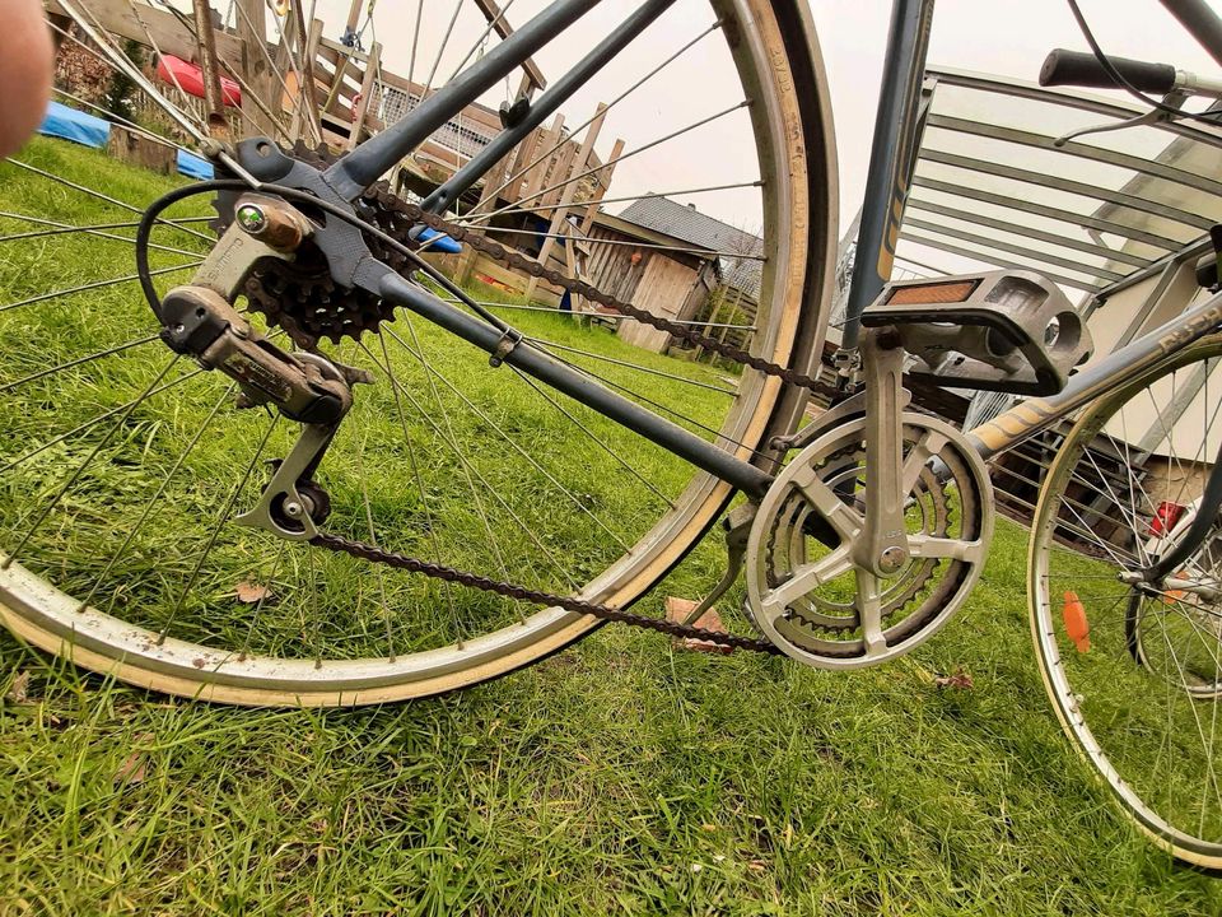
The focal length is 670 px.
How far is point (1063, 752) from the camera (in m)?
0.651
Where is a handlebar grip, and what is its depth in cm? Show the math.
Location: (1100, 77)
Endpoints: (1040, 68), (1174, 78)
Span in pixels = √((1174 − 1040)² + (78 − 68)²) = 134 px
Physical span ≈ 10.5 cm
Distance = focal length × physical span / span in pixels = 670 × 10.5 / 134 = 52.5 cm
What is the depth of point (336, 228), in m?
0.398
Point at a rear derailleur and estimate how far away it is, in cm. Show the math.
Location: (264, 361)
Endpoints: (241, 198), (315, 536)
Span in pixels = √((315 − 241)² + (536 − 198)²) = 346 px
Physical span ≈ 19.4 cm
Distance = focal length × physical span / span in pixels = 670 × 19.4 / 346 = 37.6 cm
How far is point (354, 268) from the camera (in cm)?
40.4
